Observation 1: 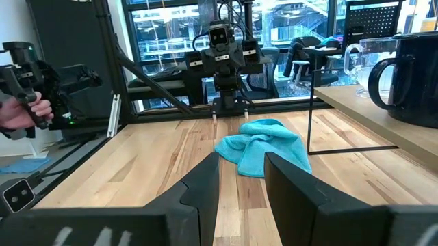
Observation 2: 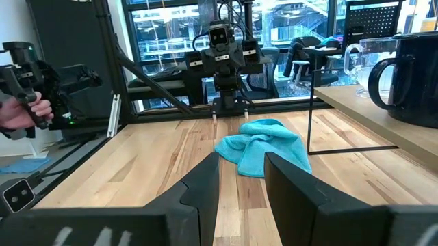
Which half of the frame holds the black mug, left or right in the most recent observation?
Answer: Right.
